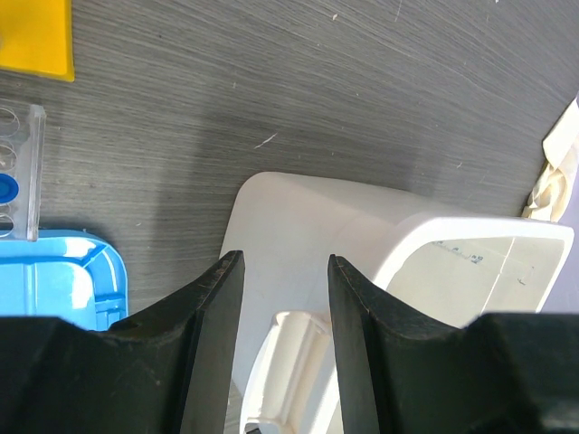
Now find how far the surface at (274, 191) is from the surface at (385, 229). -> Around 11.6 cm.
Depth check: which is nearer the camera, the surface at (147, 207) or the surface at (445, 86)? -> The surface at (147, 207) is closer to the camera.
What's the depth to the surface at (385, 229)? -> The camera is 18.6 cm from the surface at (385, 229).
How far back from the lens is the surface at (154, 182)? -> Roughly 27.0 cm from the viewpoint.
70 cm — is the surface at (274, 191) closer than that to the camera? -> Yes
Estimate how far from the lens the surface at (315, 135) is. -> The depth is 34.4 cm.
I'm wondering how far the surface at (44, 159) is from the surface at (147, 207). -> Looks like 7.4 cm.
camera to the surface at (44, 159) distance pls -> That's 22.4 cm.
